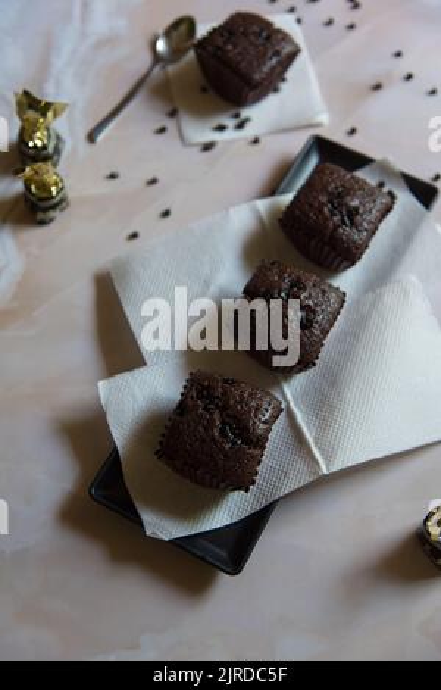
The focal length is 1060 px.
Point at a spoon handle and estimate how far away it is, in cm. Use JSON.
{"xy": [119, 106], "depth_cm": 73.9}
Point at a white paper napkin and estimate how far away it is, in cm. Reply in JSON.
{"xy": [262, 114], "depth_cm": 74.3}
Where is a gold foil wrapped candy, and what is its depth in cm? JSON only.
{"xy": [38, 128], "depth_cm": 68.7}
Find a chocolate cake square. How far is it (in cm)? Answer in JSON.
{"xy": [219, 431], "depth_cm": 61.5}
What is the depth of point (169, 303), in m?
0.67
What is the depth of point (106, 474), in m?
0.63
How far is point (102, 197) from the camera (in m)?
0.72
